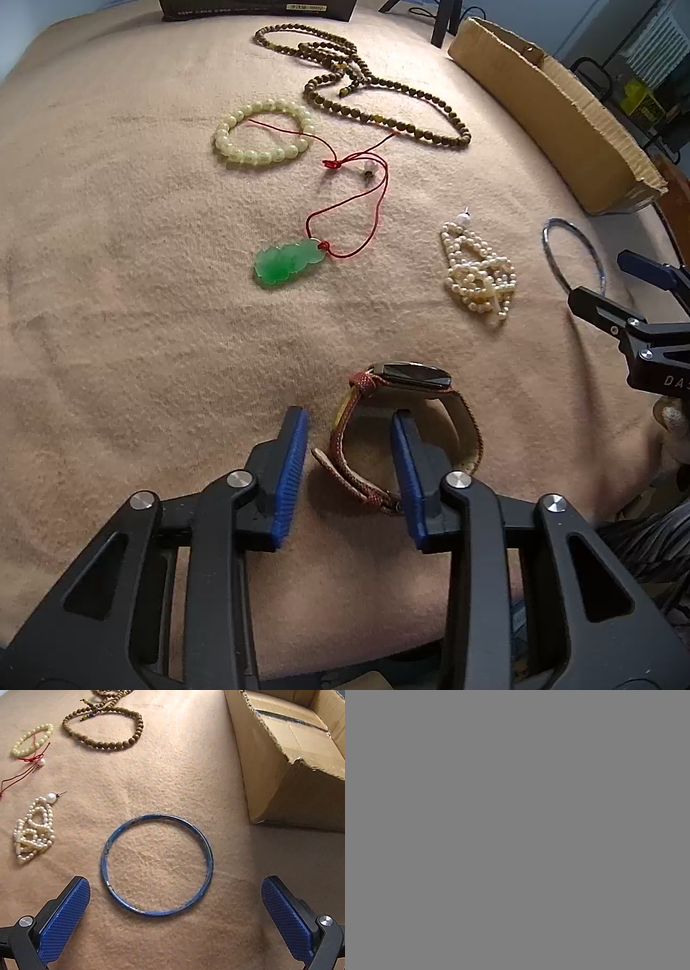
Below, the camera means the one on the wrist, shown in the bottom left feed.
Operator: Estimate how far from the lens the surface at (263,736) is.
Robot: 9.6 centimeters
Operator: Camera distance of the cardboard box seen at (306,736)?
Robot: 19.4 centimeters
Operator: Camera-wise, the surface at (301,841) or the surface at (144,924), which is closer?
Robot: The surface at (144,924)
